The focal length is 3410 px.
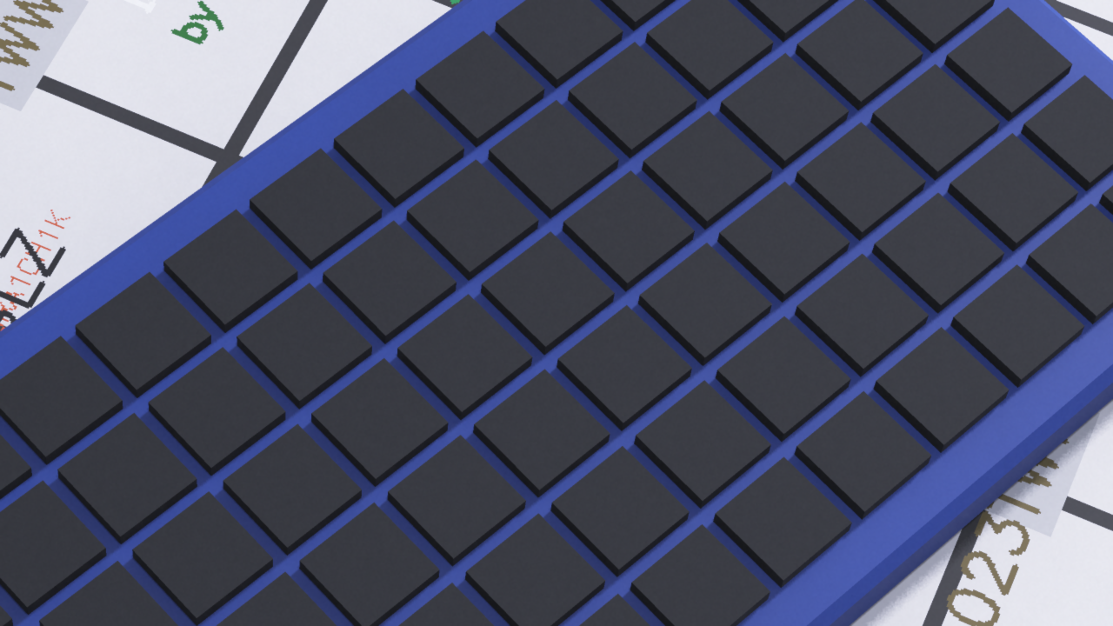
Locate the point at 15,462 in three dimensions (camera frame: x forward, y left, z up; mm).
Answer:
(554, 88, -24)

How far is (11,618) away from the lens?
540 mm

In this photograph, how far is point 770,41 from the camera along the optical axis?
0.606 meters

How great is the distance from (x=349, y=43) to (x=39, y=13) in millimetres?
56

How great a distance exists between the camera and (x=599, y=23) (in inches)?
23.83

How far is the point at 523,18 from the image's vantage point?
0.604 meters

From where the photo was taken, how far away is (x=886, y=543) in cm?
56.2

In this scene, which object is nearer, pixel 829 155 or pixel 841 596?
pixel 841 596

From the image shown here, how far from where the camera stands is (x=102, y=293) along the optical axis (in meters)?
0.574

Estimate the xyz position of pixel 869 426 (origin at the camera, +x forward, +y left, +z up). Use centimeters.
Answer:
(56.9, -5.2, -1.9)

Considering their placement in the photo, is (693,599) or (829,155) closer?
(693,599)

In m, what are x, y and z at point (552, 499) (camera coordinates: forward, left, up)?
(0.562, 0.001, -0.031)

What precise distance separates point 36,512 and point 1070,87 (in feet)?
0.649

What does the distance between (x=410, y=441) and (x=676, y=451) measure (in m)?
0.044

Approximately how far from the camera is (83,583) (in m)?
0.548

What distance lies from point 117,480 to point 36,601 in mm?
25

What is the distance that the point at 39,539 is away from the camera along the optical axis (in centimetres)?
54.8

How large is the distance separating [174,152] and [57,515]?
83 millimetres

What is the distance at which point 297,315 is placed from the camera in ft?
1.875

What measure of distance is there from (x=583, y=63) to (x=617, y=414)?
0.231 feet
